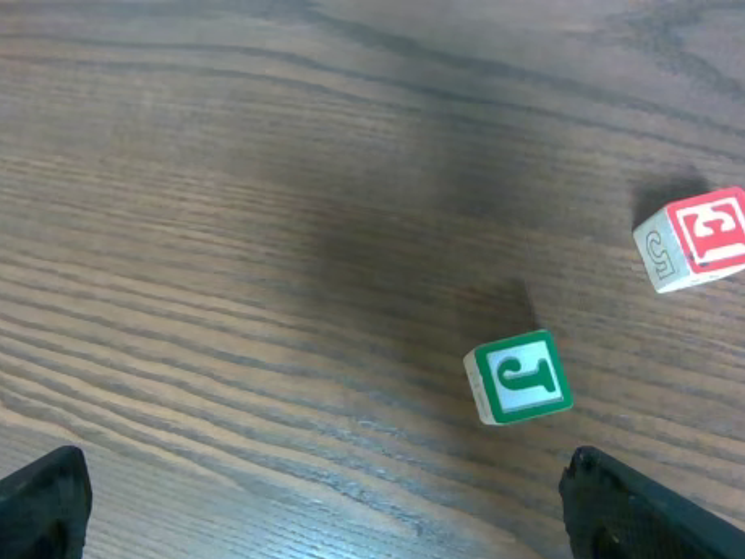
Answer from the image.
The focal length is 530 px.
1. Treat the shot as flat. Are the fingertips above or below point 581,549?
above
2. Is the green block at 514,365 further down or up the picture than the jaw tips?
up
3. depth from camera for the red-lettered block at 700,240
198 mm
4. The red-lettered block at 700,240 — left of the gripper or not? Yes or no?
no
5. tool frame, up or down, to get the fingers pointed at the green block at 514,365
down
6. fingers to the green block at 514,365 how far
125 mm
